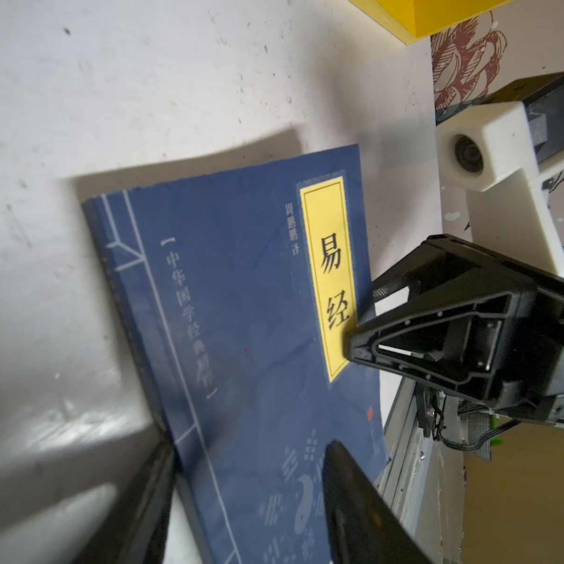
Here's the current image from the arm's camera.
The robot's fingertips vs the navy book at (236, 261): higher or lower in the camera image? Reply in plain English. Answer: In the camera image, the robot's fingertips appear lower than the navy book at (236, 261).
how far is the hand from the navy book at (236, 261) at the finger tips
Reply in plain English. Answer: From the fingertips, the distance to the navy book at (236, 261) comes to 5.7 centimeters.
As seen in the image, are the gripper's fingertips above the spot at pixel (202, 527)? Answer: Yes.
